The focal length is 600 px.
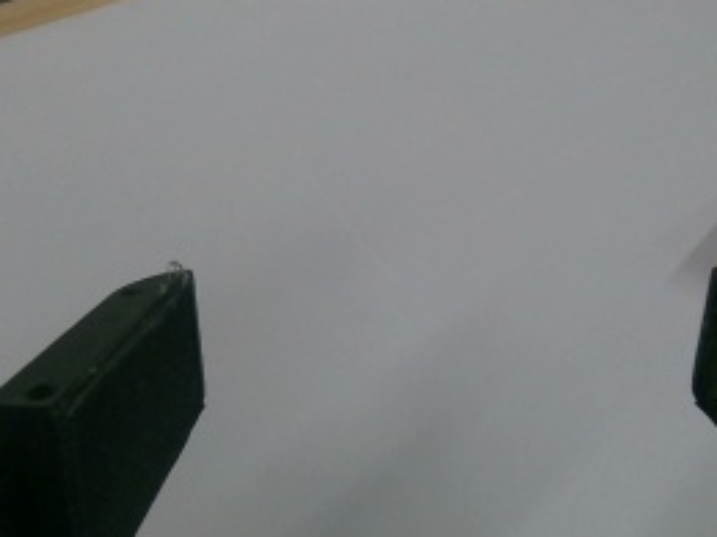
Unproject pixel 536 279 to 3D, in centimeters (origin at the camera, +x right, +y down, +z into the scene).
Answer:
(6.1, 0.4, 20.3)

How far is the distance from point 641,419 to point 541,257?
0.07 m

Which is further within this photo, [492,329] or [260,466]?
[492,329]

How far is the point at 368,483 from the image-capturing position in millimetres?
160

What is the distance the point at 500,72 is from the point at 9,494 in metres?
0.27

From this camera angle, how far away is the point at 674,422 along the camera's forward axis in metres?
0.17

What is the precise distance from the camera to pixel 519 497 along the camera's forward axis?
0.510 ft

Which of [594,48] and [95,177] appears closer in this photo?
[95,177]

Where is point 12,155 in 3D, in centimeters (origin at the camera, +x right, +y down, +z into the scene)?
(-14.4, -4.7, 25.3)

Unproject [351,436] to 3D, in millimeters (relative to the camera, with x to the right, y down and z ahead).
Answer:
(-2, 47, 168)

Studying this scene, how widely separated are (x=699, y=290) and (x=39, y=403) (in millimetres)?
201

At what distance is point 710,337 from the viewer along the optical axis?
9.0cm

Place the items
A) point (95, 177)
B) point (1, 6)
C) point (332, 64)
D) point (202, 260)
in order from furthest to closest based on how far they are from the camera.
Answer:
point (1, 6) → point (332, 64) → point (95, 177) → point (202, 260)

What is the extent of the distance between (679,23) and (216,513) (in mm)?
332

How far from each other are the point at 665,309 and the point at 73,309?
0.641 ft

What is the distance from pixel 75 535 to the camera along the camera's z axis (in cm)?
6.6

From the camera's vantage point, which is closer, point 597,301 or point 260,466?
point 260,466

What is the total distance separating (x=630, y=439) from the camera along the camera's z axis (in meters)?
0.17

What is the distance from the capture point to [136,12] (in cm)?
33.2

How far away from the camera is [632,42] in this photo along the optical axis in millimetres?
305

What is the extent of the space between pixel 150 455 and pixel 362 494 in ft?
0.29

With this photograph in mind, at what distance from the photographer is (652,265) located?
206mm

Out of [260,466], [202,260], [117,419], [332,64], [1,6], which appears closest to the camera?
[117,419]
